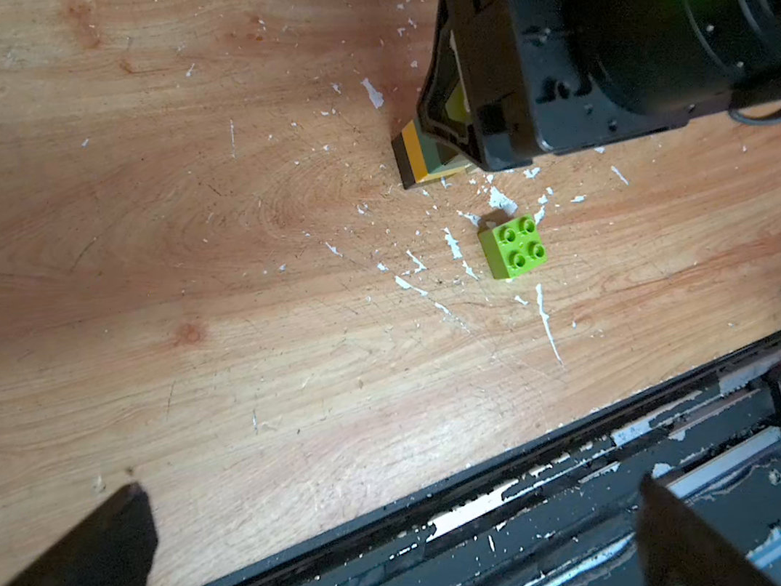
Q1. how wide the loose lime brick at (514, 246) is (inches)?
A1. It's about 1.5in across.

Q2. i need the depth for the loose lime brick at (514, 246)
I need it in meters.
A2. It's 0.309m away.

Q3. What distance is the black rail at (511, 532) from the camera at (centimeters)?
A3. That's 30.4cm.

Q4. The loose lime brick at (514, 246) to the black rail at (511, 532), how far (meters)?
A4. Estimated: 0.167m.

